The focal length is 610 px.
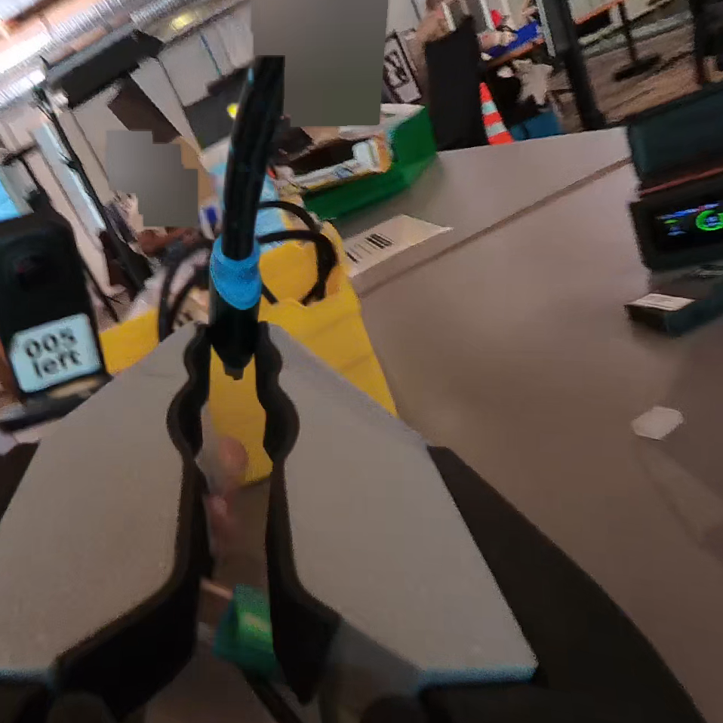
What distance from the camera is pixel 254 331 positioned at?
0.436 ft

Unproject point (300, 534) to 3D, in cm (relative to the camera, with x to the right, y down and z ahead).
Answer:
(-0.9, 2.3, 7.9)

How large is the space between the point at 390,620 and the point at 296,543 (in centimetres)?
1.5

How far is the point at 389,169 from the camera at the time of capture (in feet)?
3.629

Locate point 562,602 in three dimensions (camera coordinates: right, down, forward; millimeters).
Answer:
(22, 29, 77)

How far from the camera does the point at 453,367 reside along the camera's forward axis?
426mm

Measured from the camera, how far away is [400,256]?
73.5 cm

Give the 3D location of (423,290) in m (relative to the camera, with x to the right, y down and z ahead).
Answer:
(0.050, -0.064, 0.597)

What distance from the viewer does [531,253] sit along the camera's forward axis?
0.566 meters

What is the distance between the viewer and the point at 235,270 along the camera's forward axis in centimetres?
12.2

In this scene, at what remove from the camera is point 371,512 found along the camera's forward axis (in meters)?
0.084

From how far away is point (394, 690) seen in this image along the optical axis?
6.5cm

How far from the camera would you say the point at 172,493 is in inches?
3.18
